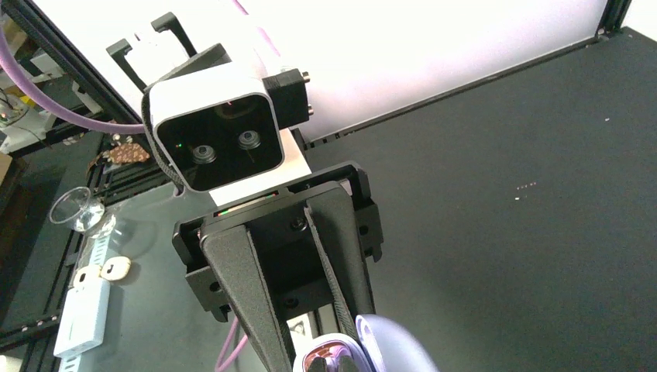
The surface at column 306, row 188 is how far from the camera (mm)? About 170mm
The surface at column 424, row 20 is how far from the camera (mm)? About 639mm
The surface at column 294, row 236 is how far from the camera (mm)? About 158mm
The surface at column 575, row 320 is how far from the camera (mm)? About 410mm
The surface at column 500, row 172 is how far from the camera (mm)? About 564mm
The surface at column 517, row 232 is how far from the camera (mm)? About 496mm
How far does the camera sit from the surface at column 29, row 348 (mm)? About 606mm
